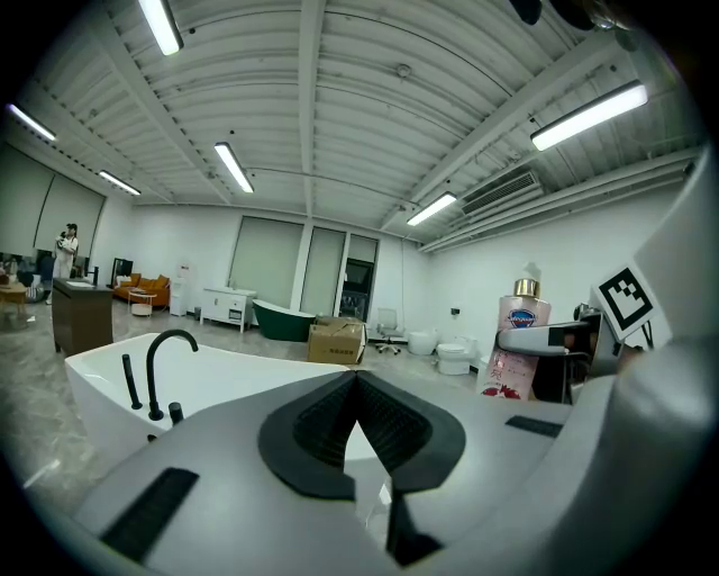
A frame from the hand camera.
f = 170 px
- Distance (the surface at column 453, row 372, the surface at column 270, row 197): 16.0 ft
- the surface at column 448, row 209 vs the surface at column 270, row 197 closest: the surface at column 448, row 209
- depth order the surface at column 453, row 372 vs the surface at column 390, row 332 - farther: the surface at column 390, row 332
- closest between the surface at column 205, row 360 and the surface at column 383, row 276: the surface at column 205, row 360
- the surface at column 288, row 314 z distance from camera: 9.8 ft
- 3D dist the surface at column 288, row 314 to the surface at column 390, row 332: 6.7 ft
